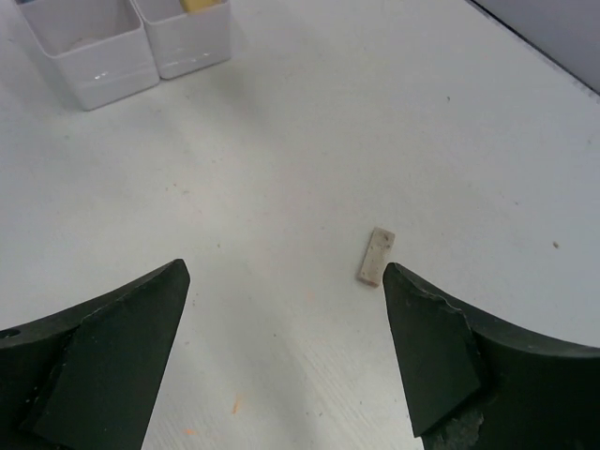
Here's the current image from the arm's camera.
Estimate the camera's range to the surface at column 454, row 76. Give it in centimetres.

46.5 cm

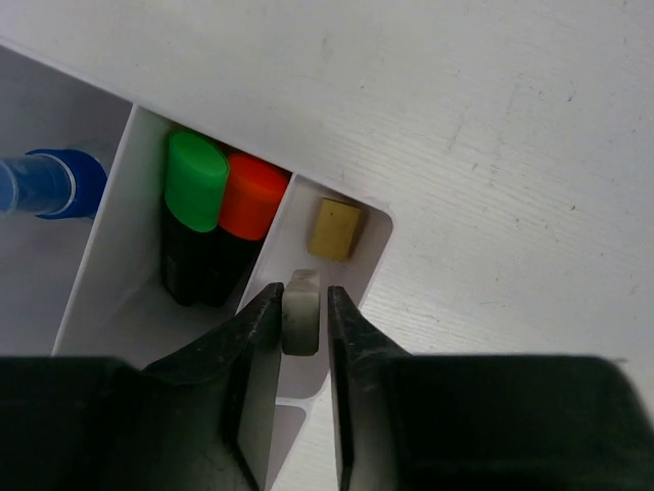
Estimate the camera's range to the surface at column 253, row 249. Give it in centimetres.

18.8 cm

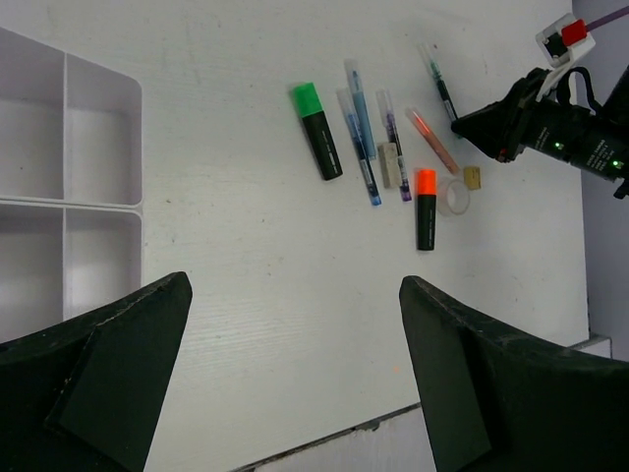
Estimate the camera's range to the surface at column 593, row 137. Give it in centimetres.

40.1 cm

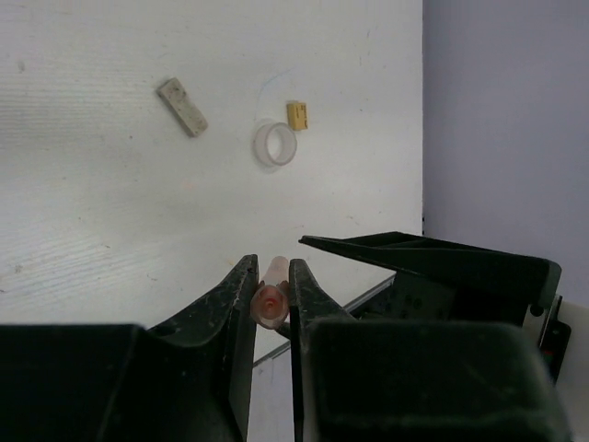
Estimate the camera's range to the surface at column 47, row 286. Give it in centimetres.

29.3 cm

